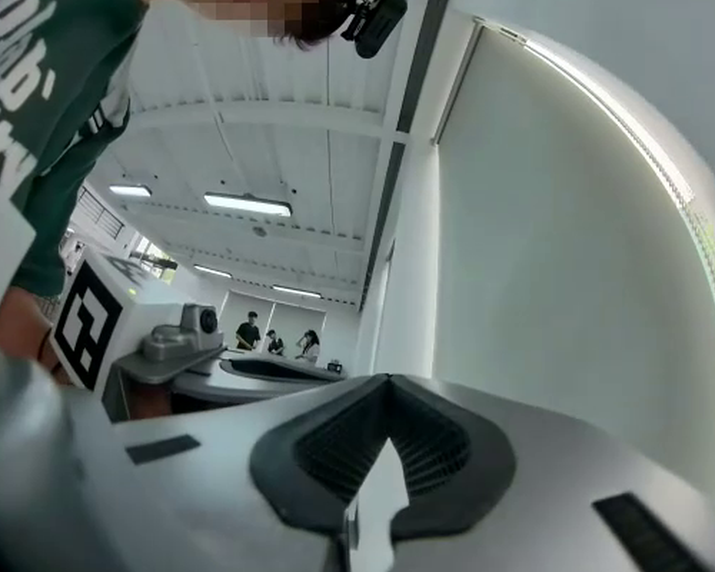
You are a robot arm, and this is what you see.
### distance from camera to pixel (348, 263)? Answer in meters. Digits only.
3.80

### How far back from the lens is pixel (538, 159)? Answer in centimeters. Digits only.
29

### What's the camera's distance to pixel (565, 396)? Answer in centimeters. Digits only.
19

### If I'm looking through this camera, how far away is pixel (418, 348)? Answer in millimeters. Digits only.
753

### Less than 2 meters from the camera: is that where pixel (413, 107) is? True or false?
true

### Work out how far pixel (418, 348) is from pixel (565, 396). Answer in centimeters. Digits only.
57

